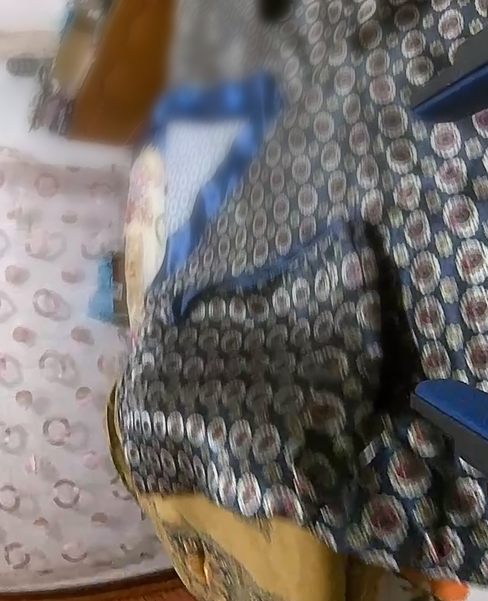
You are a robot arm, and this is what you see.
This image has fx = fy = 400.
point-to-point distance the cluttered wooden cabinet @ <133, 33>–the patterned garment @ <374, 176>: 175.1 cm
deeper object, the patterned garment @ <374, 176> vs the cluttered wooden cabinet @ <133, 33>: the cluttered wooden cabinet
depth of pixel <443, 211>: 15.0 cm
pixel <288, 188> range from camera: 24.3 cm
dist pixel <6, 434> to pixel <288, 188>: 204.6 cm
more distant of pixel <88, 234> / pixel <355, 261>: pixel <88, 234>
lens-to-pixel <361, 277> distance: 18.2 cm
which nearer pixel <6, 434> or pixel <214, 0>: pixel <214, 0>
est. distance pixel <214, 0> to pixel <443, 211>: 38.7 cm
